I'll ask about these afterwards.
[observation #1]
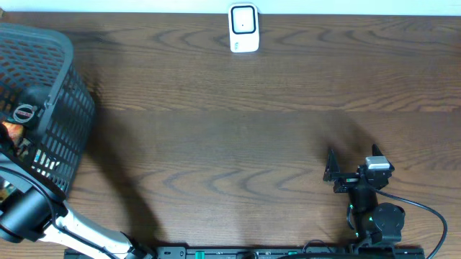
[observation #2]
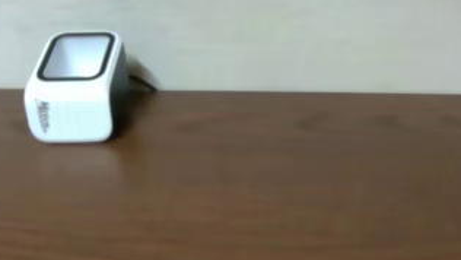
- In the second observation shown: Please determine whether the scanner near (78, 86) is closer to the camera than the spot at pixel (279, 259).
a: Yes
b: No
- b
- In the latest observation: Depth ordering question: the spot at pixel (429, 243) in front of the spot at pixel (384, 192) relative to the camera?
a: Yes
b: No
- a
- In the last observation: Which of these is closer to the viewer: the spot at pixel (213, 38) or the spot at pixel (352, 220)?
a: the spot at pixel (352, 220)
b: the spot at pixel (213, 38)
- a
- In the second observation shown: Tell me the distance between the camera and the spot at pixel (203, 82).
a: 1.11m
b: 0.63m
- b
